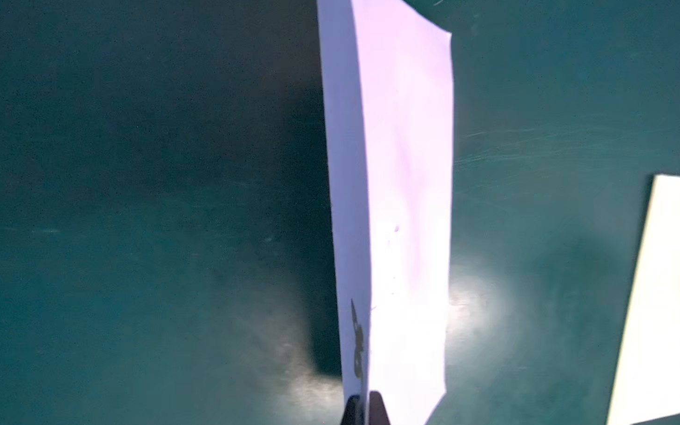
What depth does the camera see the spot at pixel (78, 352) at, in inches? The depth of the spot at pixel (78, 352) is 6.6 in.
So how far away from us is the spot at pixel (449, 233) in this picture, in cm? Seen from the camera, the spot at pixel (449, 233) lies at a depth of 20.3 cm.
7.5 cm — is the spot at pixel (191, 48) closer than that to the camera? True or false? False
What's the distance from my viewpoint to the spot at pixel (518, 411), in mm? The spot at pixel (518, 411) lies at roughly 239 mm from the camera.
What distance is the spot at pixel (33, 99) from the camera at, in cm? The spot at pixel (33, 99) has a depth from the camera of 15.0 cm.
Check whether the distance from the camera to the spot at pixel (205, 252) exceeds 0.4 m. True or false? False
